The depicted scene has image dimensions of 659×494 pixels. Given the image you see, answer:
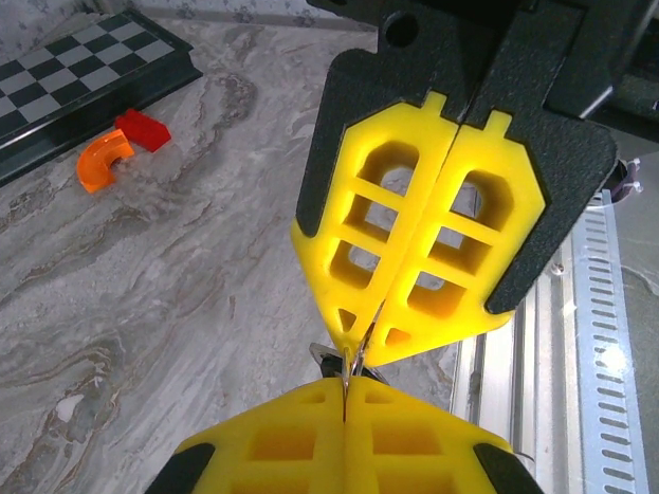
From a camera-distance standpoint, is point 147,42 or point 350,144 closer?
point 350,144

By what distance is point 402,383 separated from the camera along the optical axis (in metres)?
0.318

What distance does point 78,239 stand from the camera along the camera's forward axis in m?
0.430

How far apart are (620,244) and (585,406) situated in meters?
0.160

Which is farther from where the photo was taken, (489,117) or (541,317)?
(541,317)

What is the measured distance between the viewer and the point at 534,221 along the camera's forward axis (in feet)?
0.249

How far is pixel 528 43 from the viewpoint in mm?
65

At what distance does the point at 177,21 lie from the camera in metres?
0.680

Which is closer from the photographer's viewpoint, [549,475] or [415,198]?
[415,198]

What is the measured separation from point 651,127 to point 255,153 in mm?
423

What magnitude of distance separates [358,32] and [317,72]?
11.5 cm

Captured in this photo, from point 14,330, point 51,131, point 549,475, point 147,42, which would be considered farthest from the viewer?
point 147,42

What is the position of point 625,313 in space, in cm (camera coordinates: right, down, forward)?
(24.4, 5.5, 33.5)

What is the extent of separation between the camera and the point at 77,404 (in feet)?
1.087

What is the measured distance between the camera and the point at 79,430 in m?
0.320

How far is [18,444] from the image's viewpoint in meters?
0.317

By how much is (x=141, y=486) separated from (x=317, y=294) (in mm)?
285

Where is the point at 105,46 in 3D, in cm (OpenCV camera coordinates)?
(-31.0, -27.8, 57.3)

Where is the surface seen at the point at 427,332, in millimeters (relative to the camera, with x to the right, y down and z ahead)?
(22, 19, 92)

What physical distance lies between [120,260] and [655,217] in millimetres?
518

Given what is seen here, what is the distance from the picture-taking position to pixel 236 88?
55.8 centimetres

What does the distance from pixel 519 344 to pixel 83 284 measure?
0.397 metres

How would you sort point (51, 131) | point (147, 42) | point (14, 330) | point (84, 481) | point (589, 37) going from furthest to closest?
point (147, 42)
point (51, 131)
point (14, 330)
point (84, 481)
point (589, 37)
